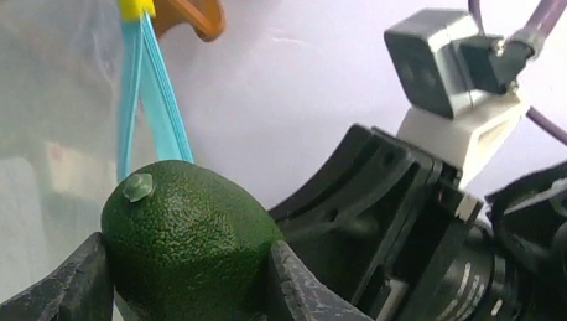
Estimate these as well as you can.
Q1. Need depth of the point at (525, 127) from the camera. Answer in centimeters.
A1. approximately 76.6 centimeters

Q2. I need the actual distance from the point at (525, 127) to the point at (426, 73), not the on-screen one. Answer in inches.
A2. approximately 23.2 inches

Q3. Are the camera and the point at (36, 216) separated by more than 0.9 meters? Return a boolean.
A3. false

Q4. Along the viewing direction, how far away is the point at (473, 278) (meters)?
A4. approximately 0.243 meters

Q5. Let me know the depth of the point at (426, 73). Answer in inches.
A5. approximately 9.4 inches

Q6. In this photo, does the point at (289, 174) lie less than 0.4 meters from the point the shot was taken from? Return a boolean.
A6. false

